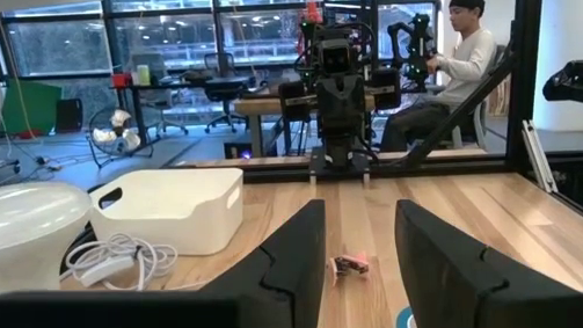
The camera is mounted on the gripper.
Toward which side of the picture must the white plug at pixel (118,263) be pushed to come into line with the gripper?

right

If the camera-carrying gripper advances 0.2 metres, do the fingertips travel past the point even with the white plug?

No.

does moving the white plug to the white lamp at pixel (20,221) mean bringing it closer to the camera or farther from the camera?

closer

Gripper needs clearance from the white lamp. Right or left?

right

